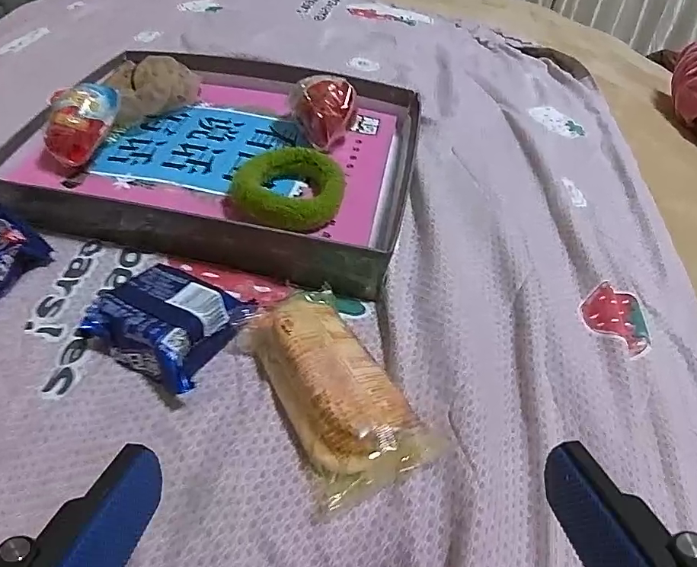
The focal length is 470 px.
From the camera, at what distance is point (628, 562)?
0.063m

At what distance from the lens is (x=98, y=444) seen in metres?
0.169

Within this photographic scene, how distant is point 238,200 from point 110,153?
139 millimetres

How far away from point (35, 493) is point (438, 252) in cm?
25.5

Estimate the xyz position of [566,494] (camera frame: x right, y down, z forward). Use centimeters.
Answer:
(5.2, 4.9, 9.4)

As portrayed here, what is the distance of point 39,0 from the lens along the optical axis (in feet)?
1.903

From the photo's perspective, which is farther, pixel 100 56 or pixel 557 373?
pixel 100 56

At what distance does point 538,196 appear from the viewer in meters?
0.364

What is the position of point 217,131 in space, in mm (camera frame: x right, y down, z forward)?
(-107, -125, 359)

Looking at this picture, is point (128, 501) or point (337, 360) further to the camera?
point (337, 360)

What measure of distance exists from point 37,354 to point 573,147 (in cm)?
50.0

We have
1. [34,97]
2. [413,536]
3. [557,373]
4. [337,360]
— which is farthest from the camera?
[34,97]

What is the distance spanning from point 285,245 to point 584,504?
0.656 feet

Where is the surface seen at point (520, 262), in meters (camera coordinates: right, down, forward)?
(0.114, -0.015, 0.297)

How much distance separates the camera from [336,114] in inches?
13.09

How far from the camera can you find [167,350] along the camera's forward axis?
0.187 m

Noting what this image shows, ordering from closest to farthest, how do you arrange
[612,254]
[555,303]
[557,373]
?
[557,373]
[555,303]
[612,254]

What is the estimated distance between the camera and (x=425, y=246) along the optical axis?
0.292m

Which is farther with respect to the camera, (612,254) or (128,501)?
(612,254)

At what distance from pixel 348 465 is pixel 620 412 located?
15.8 cm

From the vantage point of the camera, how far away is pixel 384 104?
0.409 meters

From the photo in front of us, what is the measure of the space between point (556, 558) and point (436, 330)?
0.133 meters

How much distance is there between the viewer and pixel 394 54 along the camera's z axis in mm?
515
